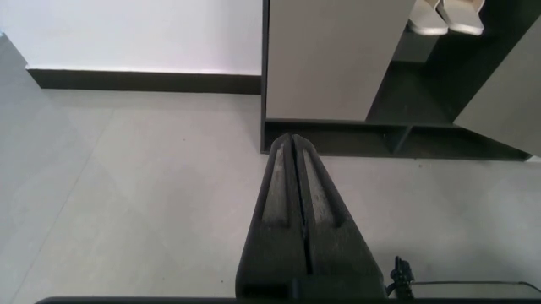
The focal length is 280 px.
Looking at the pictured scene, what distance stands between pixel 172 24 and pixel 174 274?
1.638ft

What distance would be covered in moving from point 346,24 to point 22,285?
617 mm

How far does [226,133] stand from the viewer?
0.640m

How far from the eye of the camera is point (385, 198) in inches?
21.89

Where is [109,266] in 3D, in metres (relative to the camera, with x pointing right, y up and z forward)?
(-0.263, -0.178, 0.440)

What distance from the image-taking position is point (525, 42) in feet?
1.338

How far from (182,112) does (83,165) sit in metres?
0.237

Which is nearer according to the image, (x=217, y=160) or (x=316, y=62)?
(x=316, y=62)

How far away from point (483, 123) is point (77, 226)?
0.762m

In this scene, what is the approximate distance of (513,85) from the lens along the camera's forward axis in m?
0.451

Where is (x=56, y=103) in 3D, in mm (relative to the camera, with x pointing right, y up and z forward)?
(-526, 128, 661)

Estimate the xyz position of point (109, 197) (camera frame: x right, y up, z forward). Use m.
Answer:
(-0.307, -0.078, 0.515)

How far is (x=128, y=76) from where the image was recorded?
2.213ft

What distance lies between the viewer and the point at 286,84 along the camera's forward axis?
1.491ft

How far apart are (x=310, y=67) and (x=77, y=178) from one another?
0.491 metres

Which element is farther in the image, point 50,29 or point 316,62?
point 50,29

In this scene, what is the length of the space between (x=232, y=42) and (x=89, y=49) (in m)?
0.331

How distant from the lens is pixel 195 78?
685 millimetres

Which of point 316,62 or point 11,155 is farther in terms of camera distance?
point 11,155

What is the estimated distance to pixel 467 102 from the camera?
50.5 cm

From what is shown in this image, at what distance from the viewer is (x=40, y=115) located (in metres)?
0.636
